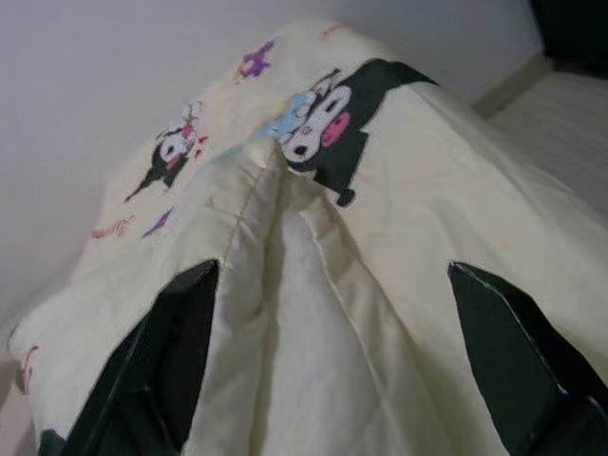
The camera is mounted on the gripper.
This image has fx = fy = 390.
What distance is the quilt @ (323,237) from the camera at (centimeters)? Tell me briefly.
Approximately 24.9cm.

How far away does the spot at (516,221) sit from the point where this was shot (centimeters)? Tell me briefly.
Roughly 19.3cm from the viewpoint.

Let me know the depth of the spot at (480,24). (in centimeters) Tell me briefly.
I'd estimate 91.4cm.

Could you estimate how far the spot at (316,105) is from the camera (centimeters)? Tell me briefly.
Depth: 47.5cm.

